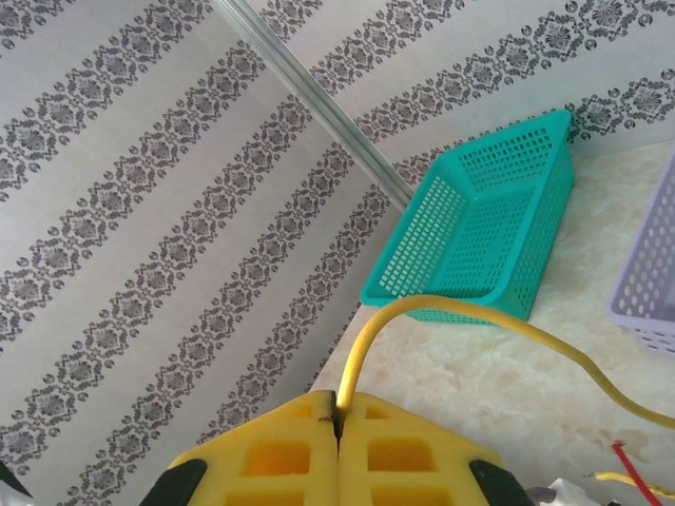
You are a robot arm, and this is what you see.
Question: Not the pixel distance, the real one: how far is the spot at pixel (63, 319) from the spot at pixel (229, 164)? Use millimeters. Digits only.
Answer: 377

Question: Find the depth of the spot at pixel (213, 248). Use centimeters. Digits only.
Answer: 76.1

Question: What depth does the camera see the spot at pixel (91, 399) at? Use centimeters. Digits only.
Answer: 65.0

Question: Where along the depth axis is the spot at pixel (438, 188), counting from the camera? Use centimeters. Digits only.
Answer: 77.3

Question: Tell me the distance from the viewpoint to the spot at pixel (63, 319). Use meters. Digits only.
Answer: 0.633

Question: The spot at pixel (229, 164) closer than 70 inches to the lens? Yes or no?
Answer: yes

